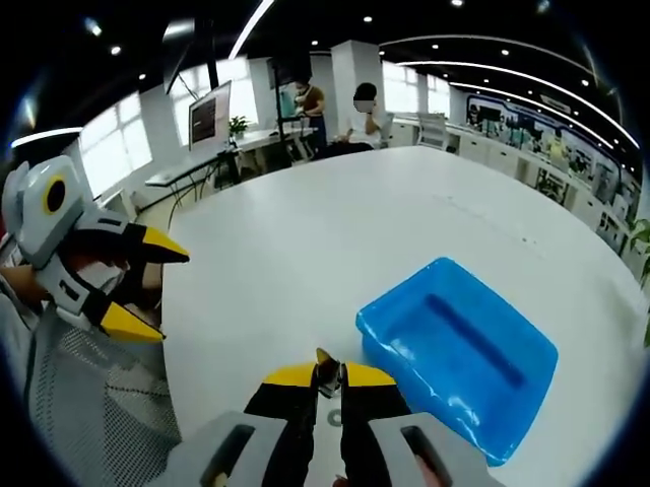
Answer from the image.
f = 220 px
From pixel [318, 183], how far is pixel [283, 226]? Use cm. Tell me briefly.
Roughly 21.4 cm.
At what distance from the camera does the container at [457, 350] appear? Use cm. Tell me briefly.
16.6 cm from the camera.
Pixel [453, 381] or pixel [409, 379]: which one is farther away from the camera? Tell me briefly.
Pixel [453, 381], I'd say.
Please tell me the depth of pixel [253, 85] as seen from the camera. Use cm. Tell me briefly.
I'd estimate 285.0 cm.
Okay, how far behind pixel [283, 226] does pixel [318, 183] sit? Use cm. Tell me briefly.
Something like 15.6 cm.
